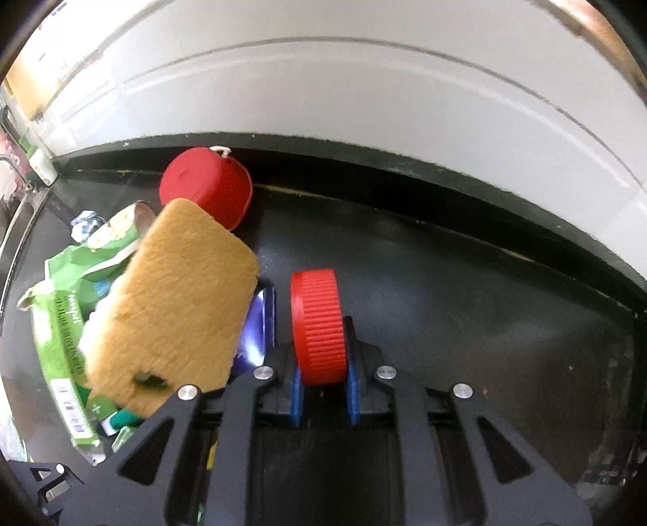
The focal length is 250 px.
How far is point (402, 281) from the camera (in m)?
0.151
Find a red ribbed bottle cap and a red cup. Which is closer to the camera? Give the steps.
Red ribbed bottle cap: pixel (320, 324), depth ≈ 8.4 cm
Red cup: pixel (206, 190), depth ≈ 13.6 cm
Depths: 8.4 < 13.6
Closer: red ribbed bottle cap
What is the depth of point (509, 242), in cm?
14.6
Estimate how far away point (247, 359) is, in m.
0.128
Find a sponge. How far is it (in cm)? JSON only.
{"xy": [178, 300], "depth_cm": 9.3}
